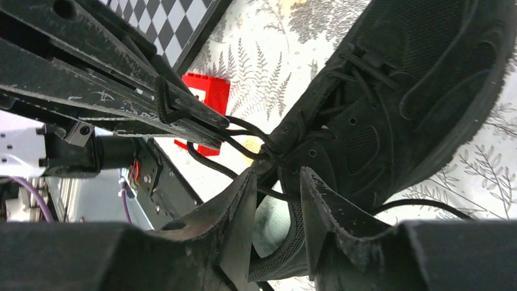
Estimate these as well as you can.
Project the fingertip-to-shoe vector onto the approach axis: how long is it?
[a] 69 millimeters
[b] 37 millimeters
[b]
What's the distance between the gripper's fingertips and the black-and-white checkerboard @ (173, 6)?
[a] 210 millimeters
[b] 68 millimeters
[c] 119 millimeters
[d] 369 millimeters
[d]
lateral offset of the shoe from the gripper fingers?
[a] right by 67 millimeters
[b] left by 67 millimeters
[a]
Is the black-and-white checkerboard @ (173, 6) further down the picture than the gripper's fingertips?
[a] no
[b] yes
[a]
